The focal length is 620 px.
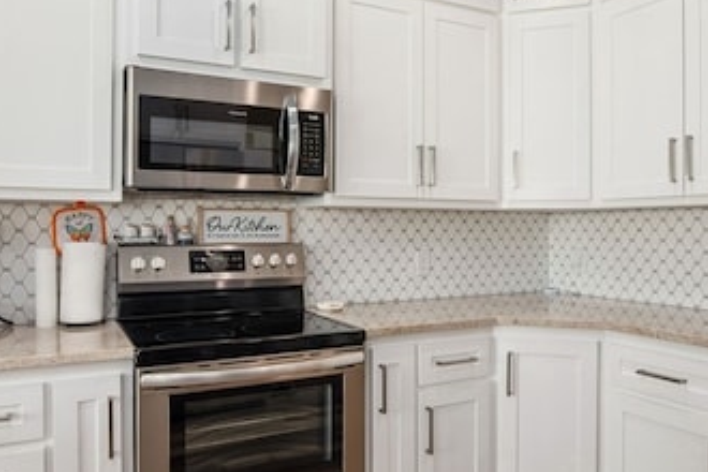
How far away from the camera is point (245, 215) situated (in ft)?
8.57

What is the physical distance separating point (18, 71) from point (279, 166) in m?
0.92

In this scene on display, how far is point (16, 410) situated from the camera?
5.76 ft

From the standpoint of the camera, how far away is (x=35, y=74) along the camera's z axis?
2053 millimetres

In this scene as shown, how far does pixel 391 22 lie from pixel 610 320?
5.00 ft

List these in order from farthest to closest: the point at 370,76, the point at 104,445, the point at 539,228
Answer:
the point at 539,228 → the point at 370,76 → the point at 104,445

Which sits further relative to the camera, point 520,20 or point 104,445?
point 520,20

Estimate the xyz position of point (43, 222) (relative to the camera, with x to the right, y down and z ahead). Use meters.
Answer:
(-1.15, -0.05, 2.34)

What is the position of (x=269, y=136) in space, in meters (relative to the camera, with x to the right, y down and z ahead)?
(-0.32, -0.38, 2.37)

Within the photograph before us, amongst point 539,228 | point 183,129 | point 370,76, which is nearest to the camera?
point 183,129

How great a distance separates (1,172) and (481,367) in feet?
6.19

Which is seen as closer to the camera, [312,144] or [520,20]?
[312,144]

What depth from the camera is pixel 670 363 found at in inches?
85.8

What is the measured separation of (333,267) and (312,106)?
0.78 m

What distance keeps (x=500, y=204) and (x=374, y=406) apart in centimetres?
118

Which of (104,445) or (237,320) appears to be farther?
(237,320)

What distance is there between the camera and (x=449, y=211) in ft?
10.3

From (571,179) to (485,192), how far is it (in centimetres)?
39

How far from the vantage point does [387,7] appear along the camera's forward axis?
8.69 feet

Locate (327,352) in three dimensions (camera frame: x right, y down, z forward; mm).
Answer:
(-90, 400, 2128)

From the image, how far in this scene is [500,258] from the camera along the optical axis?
3.32 meters

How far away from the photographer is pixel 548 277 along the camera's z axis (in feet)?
11.4

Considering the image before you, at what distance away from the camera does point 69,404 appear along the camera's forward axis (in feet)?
5.98
